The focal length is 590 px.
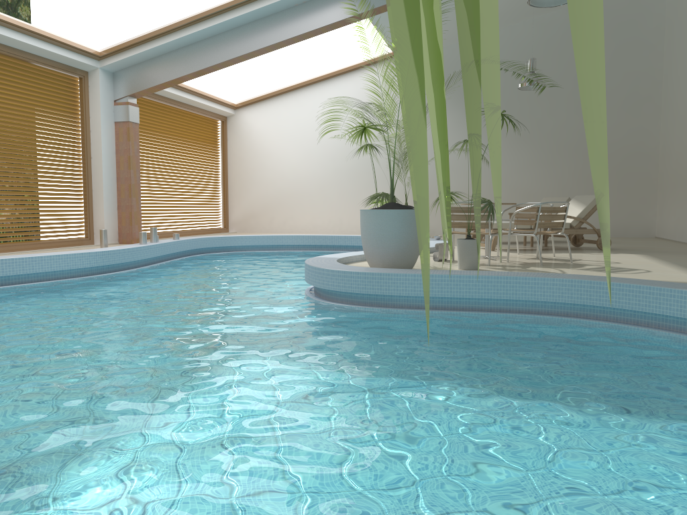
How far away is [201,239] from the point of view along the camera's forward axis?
455 inches

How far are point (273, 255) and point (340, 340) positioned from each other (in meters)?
7.37

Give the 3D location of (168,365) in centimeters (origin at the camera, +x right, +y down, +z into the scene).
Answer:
(-103, 63, 350)

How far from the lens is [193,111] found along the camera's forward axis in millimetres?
13818

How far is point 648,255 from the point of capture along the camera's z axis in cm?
832

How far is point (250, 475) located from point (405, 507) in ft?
1.84

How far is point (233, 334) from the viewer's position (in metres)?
4.33

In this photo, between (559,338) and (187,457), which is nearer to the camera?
(187,457)

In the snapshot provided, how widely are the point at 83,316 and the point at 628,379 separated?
420 cm

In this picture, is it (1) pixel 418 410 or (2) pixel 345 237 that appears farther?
(2) pixel 345 237

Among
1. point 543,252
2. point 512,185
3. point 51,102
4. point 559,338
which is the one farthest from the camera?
point 512,185

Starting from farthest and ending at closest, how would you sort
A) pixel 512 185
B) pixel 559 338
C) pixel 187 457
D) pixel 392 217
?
pixel 512 185
pixel 392 217
pixel 559 338
pixel 187 457

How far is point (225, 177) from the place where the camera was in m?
15.5

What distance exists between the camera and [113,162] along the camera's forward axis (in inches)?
420

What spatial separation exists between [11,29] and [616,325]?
8.65 metres

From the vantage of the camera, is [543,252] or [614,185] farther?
[614,185]

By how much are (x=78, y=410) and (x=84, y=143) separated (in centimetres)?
866

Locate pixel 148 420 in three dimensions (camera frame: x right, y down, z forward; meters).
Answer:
(-0.85, 0.71, 2.59)

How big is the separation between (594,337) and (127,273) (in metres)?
6.29

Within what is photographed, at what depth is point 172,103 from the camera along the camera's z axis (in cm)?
1292

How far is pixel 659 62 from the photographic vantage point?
12742 mm

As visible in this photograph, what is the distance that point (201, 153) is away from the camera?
48.3 feet

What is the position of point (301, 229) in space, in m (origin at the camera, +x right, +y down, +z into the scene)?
(-1.07, -0.71, 15.16)
